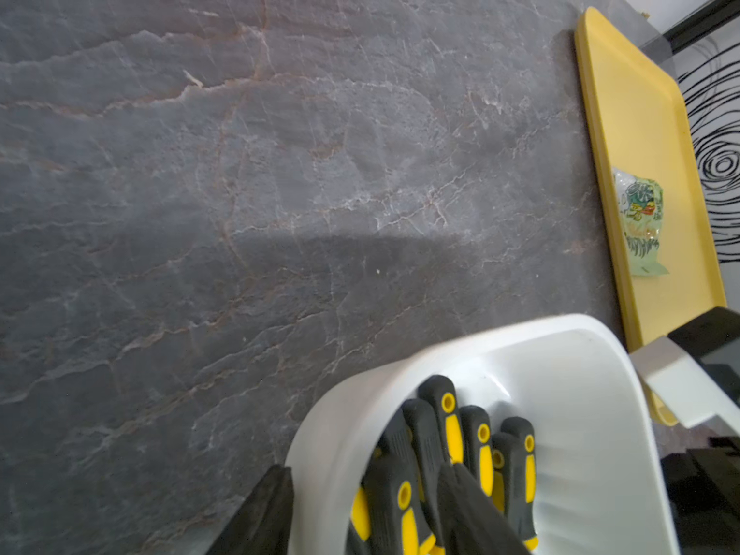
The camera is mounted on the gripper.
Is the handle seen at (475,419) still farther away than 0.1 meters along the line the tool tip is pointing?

No

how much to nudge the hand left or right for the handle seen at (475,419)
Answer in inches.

Right by 2.1 inches

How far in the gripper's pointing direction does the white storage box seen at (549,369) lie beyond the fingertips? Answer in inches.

Roughly 2.5 inches

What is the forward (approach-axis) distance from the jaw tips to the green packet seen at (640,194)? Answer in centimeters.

Roughly 26.6 centimeters

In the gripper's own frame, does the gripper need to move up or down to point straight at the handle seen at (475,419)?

Down

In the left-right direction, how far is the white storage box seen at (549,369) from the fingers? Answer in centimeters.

Right by 9.1 centimeters

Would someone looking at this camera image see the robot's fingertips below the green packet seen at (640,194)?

Yes

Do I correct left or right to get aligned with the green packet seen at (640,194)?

Right

